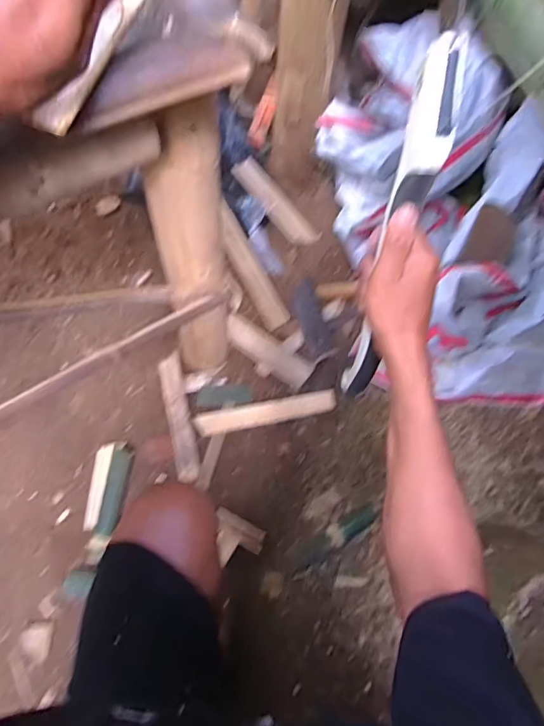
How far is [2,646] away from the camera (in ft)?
2.434

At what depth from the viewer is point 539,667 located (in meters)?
0.512

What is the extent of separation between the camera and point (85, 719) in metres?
0.495

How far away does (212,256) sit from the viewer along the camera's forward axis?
0.597 metres

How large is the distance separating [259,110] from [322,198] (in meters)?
0.290

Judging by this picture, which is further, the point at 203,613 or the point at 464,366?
the point at 464,366

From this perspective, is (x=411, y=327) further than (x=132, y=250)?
No

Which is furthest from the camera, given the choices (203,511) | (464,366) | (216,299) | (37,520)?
(464,366)

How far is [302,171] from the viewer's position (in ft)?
3.368

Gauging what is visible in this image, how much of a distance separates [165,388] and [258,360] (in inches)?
7.65

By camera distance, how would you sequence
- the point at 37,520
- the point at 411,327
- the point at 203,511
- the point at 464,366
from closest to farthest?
1. the point at 411,327
2. the point at 203,511
3. the point at 37,520
4. the point at 464,366

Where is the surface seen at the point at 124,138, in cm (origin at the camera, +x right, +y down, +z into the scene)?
(-11.8, -18.0, 36.9)

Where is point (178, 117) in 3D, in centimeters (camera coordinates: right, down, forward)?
(-8.2, -21.4, 40.2)

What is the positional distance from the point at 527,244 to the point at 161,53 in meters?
0.782

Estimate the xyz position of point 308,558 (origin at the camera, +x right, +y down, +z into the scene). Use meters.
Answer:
(0.065, 0.345, 0.813)

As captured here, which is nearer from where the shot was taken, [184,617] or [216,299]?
[184,617]

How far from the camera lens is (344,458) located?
867mm

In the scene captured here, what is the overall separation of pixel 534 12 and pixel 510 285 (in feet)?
2.191

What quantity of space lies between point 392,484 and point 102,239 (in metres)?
0.884

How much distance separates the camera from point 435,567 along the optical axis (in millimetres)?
377

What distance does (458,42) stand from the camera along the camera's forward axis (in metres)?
0.296

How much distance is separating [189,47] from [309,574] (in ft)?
2.527

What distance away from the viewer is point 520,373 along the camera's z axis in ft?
2.966
